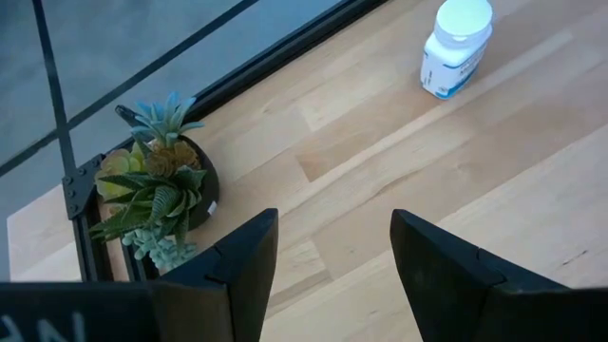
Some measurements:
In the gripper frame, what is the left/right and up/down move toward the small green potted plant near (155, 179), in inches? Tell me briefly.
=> Shift 5.2 in left and 1.3 in down.
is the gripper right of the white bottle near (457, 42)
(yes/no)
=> no
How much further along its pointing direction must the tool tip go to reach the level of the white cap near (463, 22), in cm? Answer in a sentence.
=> Depth-wise, along the approach, the white cap near (463, 22) lies in front of the fingers by 16.3 cm.
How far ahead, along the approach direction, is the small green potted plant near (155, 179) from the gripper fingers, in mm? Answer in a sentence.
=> Measured along the approach axis, the fingertips are short of the small green potted plant near (155, 179) by 132 mm.
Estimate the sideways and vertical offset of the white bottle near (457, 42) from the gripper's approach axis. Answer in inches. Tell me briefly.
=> Move the gripper 4.2 in right and 2.8 in up.
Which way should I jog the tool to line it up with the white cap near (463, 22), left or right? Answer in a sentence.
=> Relative to the gripper, the white cap near (463, 22) is on the right.
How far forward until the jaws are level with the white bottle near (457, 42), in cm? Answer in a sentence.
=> The along-axis distance from the fingertips to the white bottle near (457, 42) works out to 16.1 cm.
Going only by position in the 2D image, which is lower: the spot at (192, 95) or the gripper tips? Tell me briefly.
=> In the 2D image, the gripper tips appear lower than the spot at (192, 95).
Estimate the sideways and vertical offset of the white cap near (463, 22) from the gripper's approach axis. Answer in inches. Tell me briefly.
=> It's 4.3 in right and 3.3 in up.
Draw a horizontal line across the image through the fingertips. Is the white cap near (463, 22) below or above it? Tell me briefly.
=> The white cap near (463, 22) appears above the fingertips in the image.
